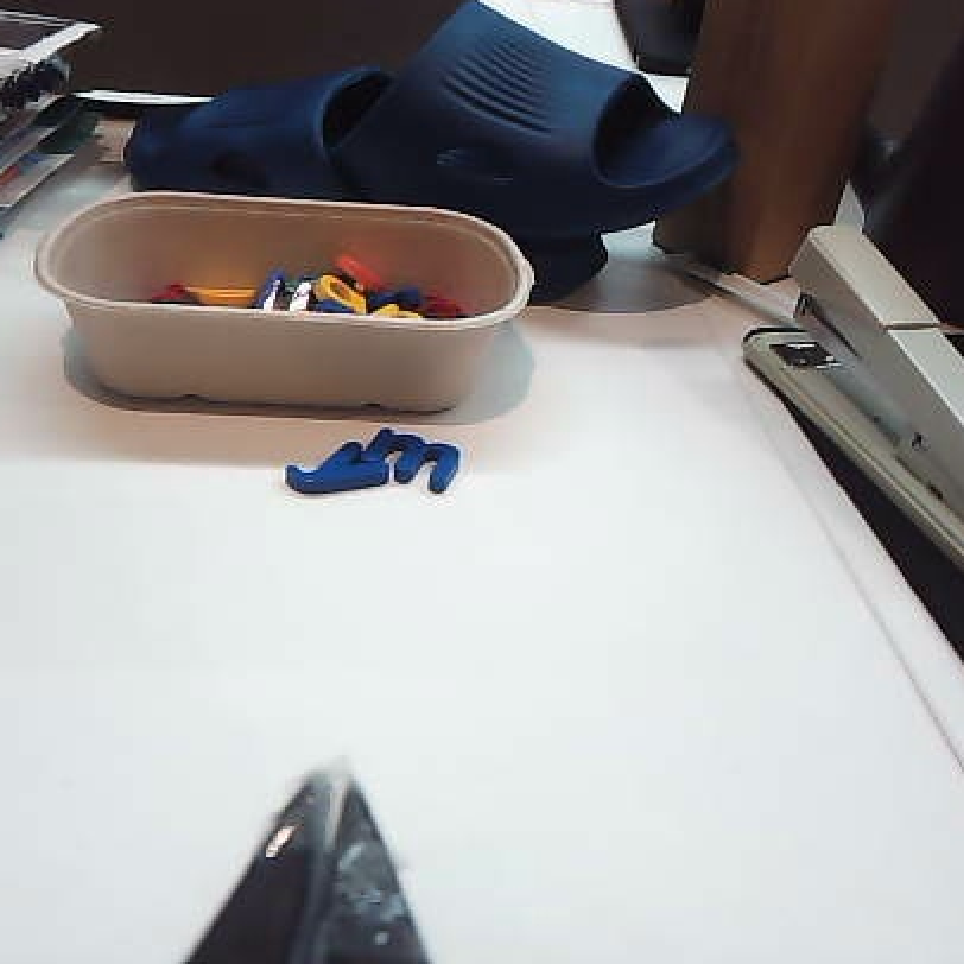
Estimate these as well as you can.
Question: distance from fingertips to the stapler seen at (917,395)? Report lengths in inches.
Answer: Close to 14 inches.

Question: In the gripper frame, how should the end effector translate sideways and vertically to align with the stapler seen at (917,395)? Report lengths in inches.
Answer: Move the gripper 7 inches to the right and 5 inches down.

